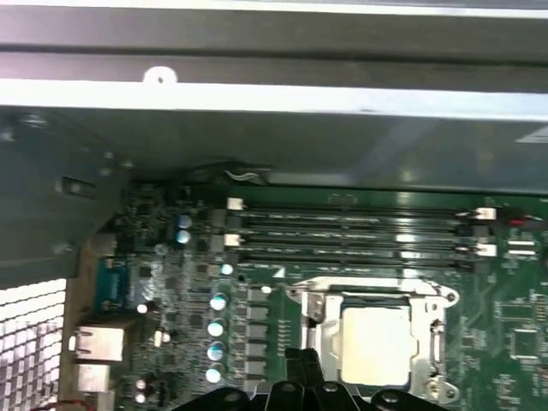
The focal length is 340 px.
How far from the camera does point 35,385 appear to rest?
0.492 feet

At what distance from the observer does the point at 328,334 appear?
0.194 m

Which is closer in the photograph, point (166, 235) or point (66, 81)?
point (66, 81)

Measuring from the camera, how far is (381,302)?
0.646 feet

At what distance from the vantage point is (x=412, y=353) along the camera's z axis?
192 millimetres

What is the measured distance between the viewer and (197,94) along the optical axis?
62 millimetres

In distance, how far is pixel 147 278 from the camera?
20.4cm

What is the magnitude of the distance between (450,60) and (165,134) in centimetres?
9.9

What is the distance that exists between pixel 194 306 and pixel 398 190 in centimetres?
14.2

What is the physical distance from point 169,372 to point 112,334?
0.150 feet

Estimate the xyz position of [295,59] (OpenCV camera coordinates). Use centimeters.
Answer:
(0.4, -2.7, 6.2)

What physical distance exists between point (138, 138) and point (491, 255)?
0.626ft

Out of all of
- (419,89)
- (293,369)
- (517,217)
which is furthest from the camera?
(517,217)

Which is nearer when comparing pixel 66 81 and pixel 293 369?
pixel 66 81

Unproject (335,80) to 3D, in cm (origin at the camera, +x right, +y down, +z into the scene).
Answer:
(1.1, -2.3, 6.1)

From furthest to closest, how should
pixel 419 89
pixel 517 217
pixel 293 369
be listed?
pixel 517 217
pixel 293 369
pixel 419 89

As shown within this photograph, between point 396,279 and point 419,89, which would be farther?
point 396,279

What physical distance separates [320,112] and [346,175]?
0.128m

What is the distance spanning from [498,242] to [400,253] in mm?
62

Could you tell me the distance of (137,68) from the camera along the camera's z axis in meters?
0.062

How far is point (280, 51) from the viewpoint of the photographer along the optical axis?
6.1cm

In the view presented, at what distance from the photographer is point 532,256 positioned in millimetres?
204

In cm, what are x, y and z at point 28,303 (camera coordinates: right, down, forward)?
(-10.5, 4.0, 14.4)
